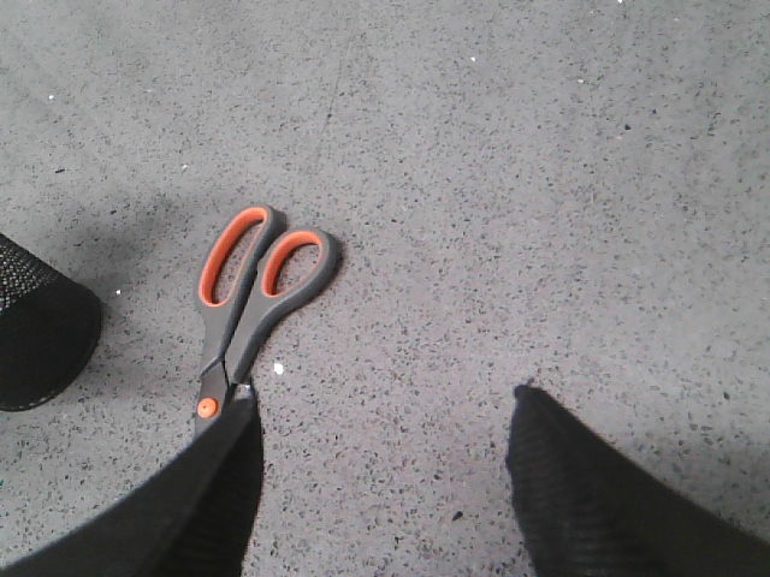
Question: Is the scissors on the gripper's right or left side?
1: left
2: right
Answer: 1

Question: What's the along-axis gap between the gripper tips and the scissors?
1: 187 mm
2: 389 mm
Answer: 1

